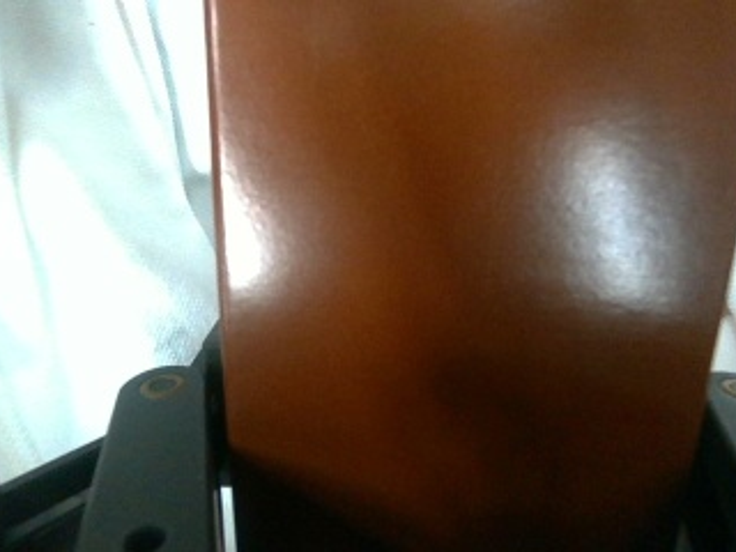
- How far do you reckon the point at 320,357 is from the point at 192,104, in mm? Format: JSON
- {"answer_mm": 96}
- What's the camera depth reading for the brown box near 481,265, in mm? Format: JSON
- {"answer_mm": 63}
- Give the depth of the point at 192,104 relative to the camera. In mm, please. Format: JSON
- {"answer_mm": 132}
- Can you tell if the point at 60,49 is closer to the camera than the point at 194,389? Format: JSON
- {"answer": false}
